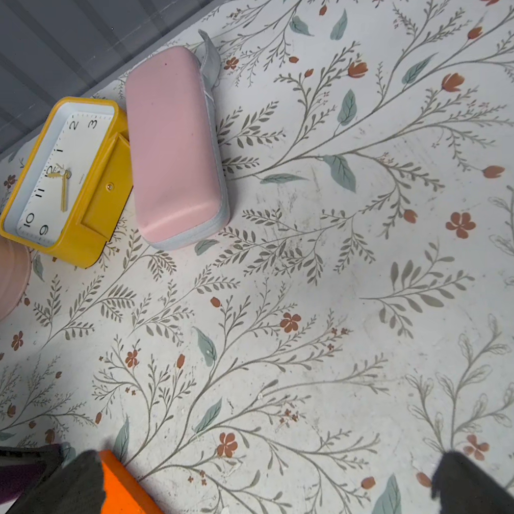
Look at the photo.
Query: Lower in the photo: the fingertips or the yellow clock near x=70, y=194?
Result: The fingertips
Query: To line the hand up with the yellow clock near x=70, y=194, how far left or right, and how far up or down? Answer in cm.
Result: left 19.4, up 0.7
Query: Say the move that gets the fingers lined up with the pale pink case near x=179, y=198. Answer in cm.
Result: left 7.4, up 2.0
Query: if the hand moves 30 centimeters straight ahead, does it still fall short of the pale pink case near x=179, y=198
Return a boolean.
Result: False
